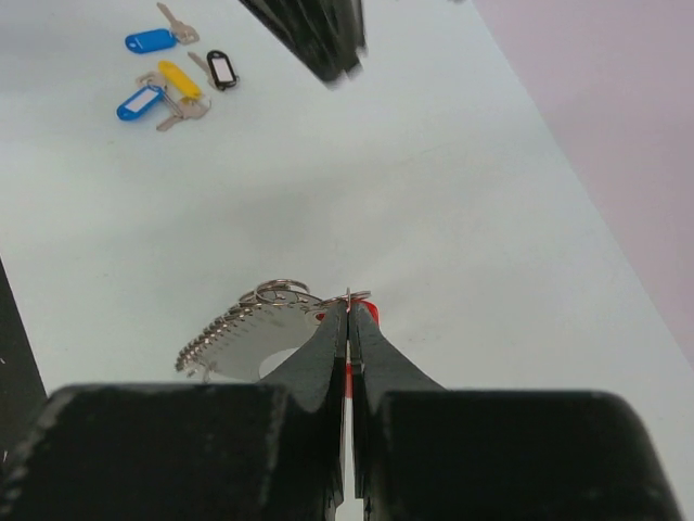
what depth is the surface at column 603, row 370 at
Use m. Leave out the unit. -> 0.500
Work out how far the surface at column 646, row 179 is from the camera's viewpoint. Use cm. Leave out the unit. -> 56.5
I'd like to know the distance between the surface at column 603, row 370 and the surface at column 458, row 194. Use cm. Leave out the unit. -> 27.1
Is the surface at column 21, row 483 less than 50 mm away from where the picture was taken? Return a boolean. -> true
